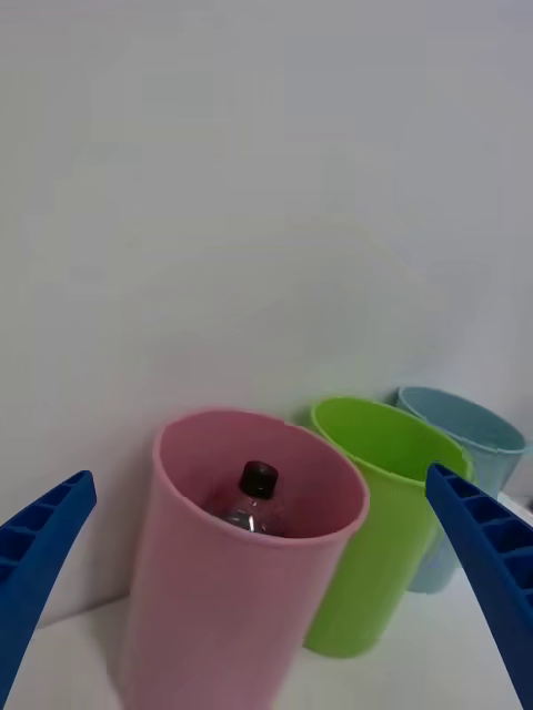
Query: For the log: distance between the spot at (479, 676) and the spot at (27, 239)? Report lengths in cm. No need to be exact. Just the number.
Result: 59
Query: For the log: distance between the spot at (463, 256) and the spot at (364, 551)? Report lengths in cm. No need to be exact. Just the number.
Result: 39
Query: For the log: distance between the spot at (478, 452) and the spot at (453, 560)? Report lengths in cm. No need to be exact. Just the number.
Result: 16
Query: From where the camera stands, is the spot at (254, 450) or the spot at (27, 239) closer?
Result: spot at (27, 239)
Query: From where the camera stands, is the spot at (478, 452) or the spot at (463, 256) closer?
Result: spot at (478, 452)
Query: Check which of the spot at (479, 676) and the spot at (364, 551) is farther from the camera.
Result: spot at (479, 676)
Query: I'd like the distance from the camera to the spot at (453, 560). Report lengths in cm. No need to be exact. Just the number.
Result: 54
